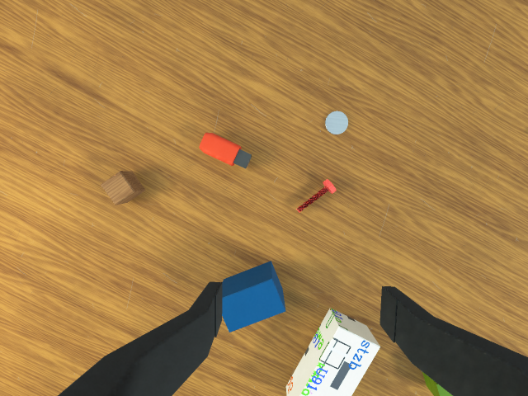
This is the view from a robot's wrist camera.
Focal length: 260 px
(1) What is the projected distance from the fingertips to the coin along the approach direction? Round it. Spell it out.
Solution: Five inches.
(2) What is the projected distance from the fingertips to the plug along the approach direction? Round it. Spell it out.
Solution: Four inches.
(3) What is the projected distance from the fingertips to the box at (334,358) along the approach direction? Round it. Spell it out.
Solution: Four inches.
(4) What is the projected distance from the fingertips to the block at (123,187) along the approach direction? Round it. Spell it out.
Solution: Four inches.
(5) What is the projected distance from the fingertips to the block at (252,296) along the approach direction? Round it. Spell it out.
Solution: Three inches.
